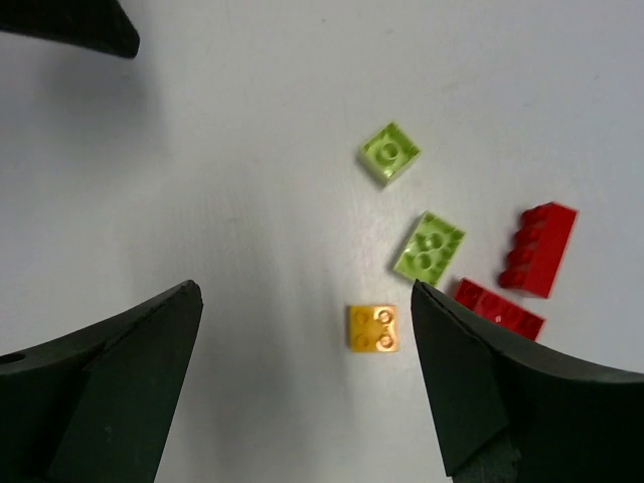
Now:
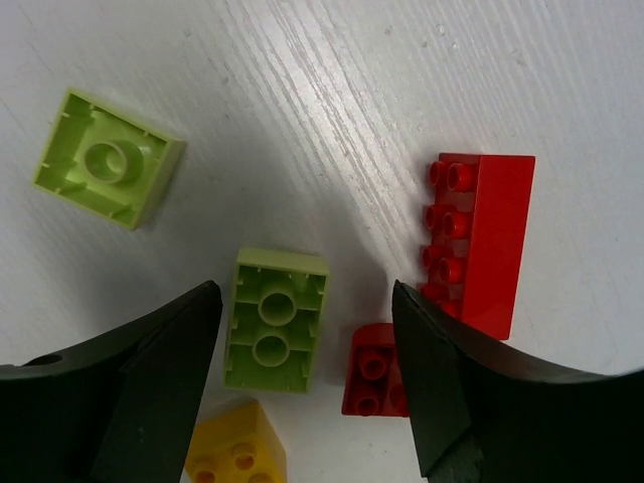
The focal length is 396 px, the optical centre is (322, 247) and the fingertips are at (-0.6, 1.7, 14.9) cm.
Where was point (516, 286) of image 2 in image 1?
[555, 272]
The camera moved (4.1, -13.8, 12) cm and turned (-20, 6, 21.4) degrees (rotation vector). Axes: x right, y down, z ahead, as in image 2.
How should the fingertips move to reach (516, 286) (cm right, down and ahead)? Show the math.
In image 1: (555, 272)
Lens distortion: small
Corrected for the turn = (555, 272) rotated by (20, -6, -21.4) degrees = (485, 53)
Disparity in y = 53 - 286 = -233 px
Pixels from centre = 53 - 247 = -194 px
Depth = (focal length · move down - pixels from centre · move ahead) / disparity = (396 · (-13.8) - (-194) · 12) / (-233) = (-5464.8 - (-2328)) / (-233) = -3136.8 / (-233) = 13.5 cm
Right of the camera = (x - centre x) · depth / focal length = (516 - 322) · 13.5 / 396 = 6.6 cm
Down from the camera = (y - centre y) · depth / focal length = (286 - 247) · 13.5 / 396 = 1.3 cm
Offset = (right, down, depth) - fingertips = (6.6, 1.3, 13.5) - (-0.6, 1.7, 14.9) = (7.2, -0.4, -1.4) cm
Between the fingers? no
